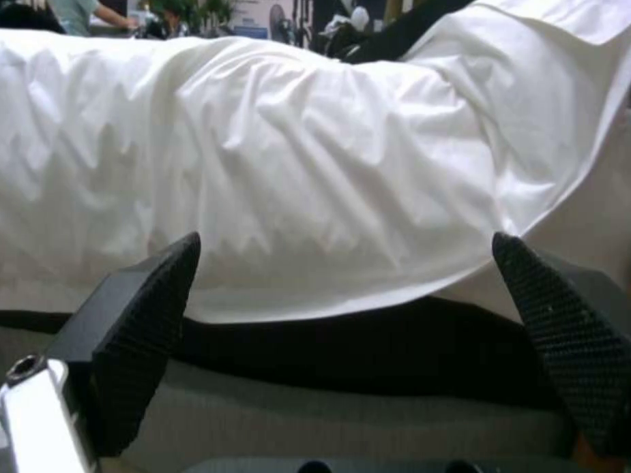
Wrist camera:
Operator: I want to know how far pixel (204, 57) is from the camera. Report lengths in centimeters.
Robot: approximately 40.1 cm
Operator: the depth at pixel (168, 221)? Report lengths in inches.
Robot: approximately 15.7 in
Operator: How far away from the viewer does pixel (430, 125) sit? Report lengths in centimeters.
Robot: approximately 33.8 cm
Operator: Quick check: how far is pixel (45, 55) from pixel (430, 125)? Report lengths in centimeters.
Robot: approximately 47.3 cm
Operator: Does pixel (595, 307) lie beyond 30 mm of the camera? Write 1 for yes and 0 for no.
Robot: 1
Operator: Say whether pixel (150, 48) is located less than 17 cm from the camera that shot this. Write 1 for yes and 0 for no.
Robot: 0
